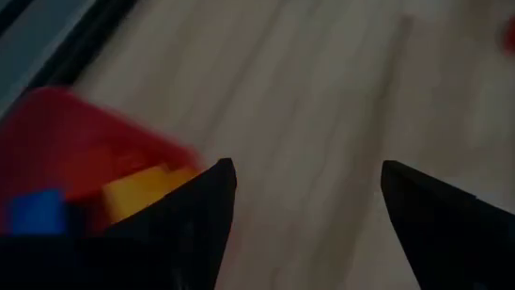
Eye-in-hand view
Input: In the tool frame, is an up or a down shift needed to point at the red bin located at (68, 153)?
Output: down
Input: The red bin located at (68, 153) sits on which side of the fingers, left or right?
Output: left
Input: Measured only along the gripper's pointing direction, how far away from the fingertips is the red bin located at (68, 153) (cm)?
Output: 10.4
